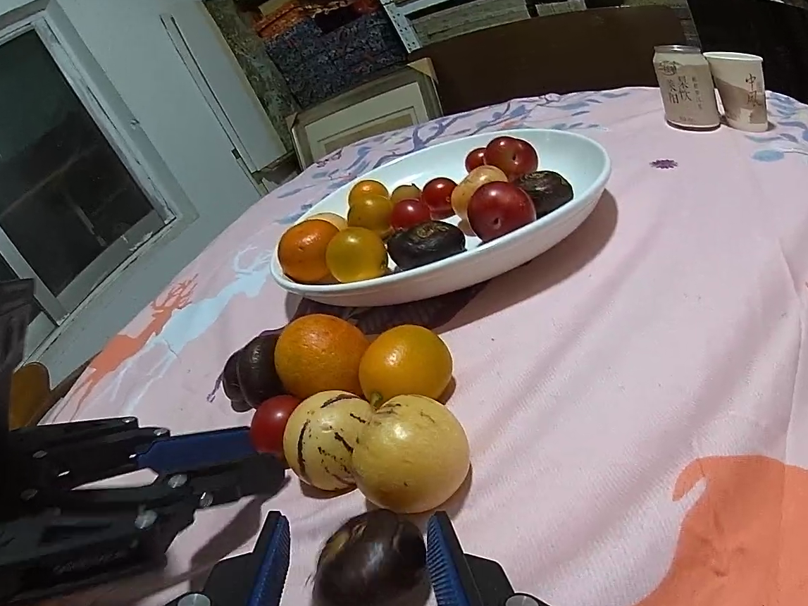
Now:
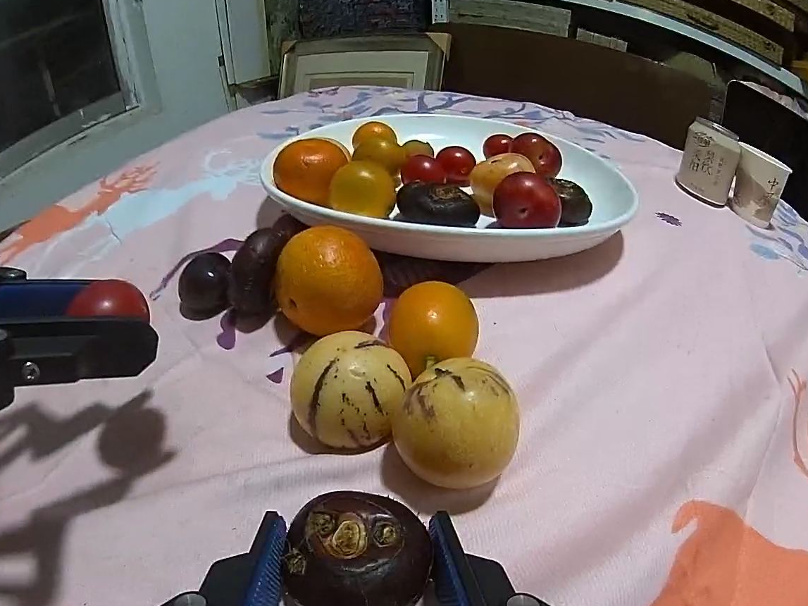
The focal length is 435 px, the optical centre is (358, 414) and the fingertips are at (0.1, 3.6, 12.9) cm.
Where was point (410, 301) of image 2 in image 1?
[371, 353]
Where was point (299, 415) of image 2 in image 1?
[297, 472]
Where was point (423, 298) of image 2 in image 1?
[382, 347]
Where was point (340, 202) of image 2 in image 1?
[338, 273]
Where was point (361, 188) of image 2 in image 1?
[351, 255]
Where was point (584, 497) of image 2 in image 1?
[582, 485]
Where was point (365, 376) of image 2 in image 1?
[333, 428]
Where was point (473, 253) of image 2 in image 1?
[463, 279]
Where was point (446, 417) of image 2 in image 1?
[378, 456]
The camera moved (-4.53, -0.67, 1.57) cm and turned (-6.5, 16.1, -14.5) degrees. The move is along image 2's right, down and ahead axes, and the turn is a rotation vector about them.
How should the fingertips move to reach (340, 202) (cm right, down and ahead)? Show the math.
Match in image 1: (338, 273)
Lens distortion: significant, but it mostly cancels in the depth
Without the rotation = (338, 273) rotated by (6.5, -16.1, 14.5) degrees = (255, 192)
Disparity in x = 255 - 340 = -85 px
Pixels from centre = 255 - 358 = -103 px
Depth = (focal length * move right - pixels from centre * move ahead) / disparity = (435 * (-4.53) - (-103) * 1.57) / (-85) = (-1970.55 - (-161.71)) / (-85) = -1808.84 / (-85) = 21.3 cm
Right of the camera: about -1.0 cm
Down from the camera: about -11.3 cm
From the fingertips = (right, down, depth) - fingertips = (-1.0, -11.3, 21.3) - (0.1, 3.6, 12.9) = (-1.1, -14.9, 8.4) cm
Between the fingers? no
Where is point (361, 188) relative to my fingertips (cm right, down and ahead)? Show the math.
Match in image 1: (351, 255)
Lens distortion: significant, but it mostly cancels in the depth
Without the rotation = (351, 255) rotated by (6.5, -16.1, 14.5) degrees = (274, 178)
Disparity in x = 274 - 361 = -87 px
Pixels from centre = 274 - 358 = -84 px
Depth = (focal length * move right - pixels from centre * move ahead) / disparity = (435 * (-4.53) - (-84) * 1.57) / (-87) = (-1970.55 - (-131.88)) / (-87) = -1838.67 / (-87) = 21.1 cm
Right of the camera: about 0.2 cm
Down from the camera: about -12.1 cm
From the fingertips = (right, down, depth) - fingertips = (0.2, -12.1, 21.1) - (0.1, 3.6, 12.9) = (0.1, -15.7, 8.2) cm
Between the fingers? no
